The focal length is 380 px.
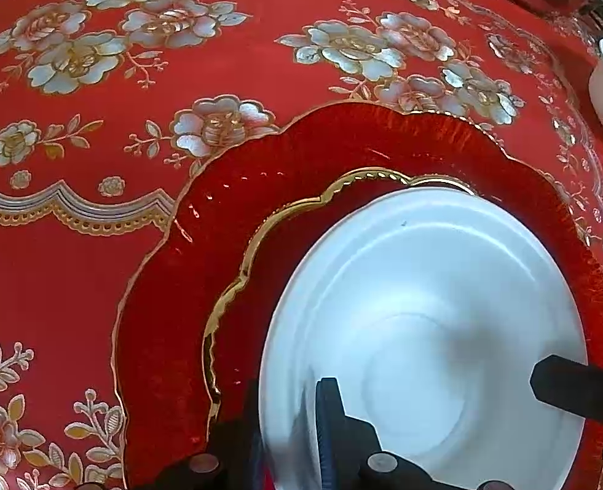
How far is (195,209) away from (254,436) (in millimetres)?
66

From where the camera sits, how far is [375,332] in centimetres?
13.9

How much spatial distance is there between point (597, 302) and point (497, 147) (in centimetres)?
8.5

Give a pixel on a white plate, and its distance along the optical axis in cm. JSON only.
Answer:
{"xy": [426, 374], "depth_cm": 14.2}

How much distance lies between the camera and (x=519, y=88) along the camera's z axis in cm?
24.1

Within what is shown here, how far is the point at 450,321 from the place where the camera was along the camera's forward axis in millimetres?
145

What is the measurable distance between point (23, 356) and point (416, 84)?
24.8 cm

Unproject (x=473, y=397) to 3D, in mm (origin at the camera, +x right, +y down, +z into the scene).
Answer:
(75, 63, 141)

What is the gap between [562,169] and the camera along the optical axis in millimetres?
222

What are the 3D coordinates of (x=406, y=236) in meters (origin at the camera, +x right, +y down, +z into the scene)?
(0.035, -0.003, 0.124)

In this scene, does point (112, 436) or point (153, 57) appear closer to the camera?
point (112, 436)

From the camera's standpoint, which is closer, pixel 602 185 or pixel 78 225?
pixel 78 225

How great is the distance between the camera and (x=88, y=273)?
138 millimetres

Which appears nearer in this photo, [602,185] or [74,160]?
[74,160]

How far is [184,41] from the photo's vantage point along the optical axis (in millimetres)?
187

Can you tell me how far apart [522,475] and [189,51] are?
0.26 m

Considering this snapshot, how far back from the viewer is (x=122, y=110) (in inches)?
6.51

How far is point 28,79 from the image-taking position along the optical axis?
6.38 inches
